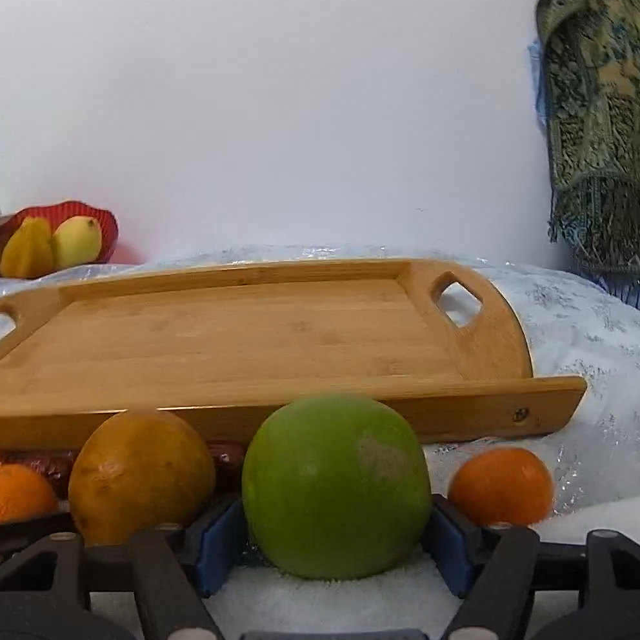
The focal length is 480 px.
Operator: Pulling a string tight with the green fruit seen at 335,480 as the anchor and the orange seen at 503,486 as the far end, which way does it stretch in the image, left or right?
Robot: right
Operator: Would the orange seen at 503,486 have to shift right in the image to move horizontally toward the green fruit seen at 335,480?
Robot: no
